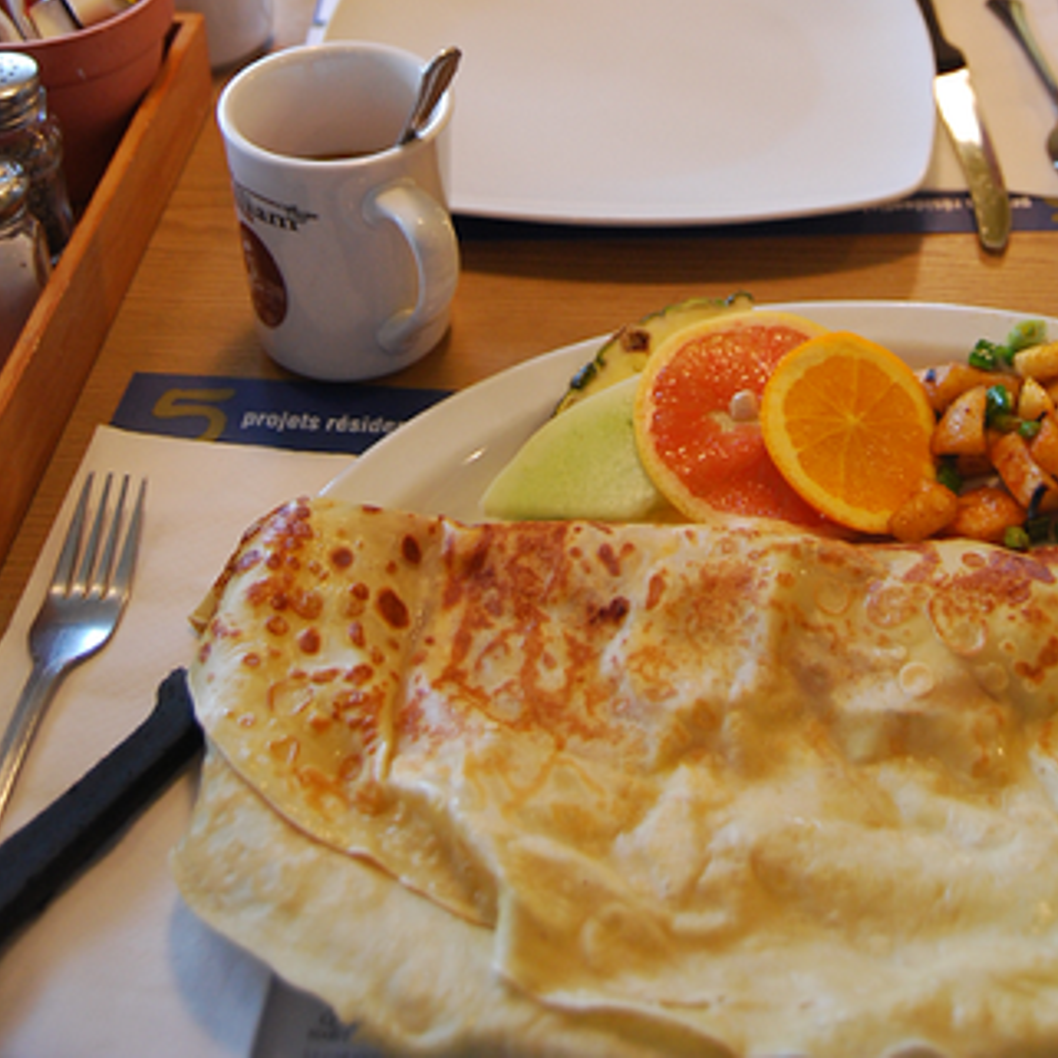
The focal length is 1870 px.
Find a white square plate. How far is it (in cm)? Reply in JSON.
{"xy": [657, 64], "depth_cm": 77.4}
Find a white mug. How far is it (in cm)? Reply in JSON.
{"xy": [341, 209], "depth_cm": 59.4}
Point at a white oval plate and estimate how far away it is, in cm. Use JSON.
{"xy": [911, 331], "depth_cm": 64.3}
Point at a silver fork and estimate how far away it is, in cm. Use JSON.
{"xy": [60, 641], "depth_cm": 55.1}
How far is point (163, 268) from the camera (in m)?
0.685
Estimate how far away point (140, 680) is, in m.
0.546
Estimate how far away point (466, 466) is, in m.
0.602
